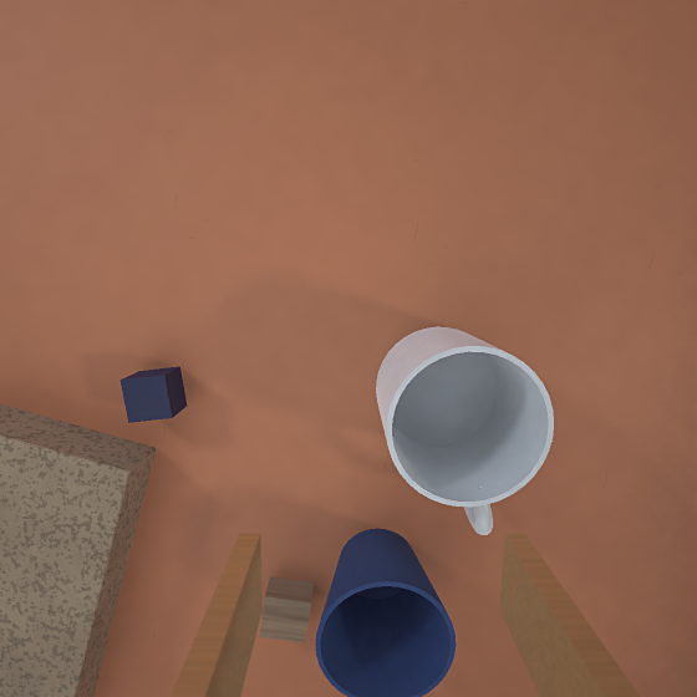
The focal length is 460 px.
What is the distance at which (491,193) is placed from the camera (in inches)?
12.07

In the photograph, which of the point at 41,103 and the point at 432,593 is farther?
the point at 41,103

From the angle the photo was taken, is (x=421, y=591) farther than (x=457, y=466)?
No

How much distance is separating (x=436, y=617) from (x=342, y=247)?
0.824 feet

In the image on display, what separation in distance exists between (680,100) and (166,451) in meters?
0.42

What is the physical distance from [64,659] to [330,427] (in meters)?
0.24

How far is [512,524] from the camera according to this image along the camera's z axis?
0.34 meters

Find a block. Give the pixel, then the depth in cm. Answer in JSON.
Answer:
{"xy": [153, 395], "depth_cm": 29.8}

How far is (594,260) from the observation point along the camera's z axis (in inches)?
12.35

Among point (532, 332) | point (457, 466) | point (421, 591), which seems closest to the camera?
point (421, 591)

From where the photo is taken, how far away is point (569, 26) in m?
0.29

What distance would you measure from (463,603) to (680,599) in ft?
0.55

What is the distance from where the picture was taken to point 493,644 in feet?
1.18

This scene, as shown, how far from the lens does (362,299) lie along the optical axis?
0.32 metres

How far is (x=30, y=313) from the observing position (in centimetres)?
31.8

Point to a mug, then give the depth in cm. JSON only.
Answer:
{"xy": [463, 420], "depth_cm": 32.7}

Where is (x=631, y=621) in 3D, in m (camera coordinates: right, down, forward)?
(0.221, 0.213, 0.358)

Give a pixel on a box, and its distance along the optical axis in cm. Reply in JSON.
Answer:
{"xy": [62, 549], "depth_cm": 30.1}

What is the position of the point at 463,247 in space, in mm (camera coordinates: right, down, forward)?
(78, -69, 312)

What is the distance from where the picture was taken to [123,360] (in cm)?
32.4

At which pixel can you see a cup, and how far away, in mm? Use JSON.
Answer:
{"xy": [383, 621], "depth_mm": 330}
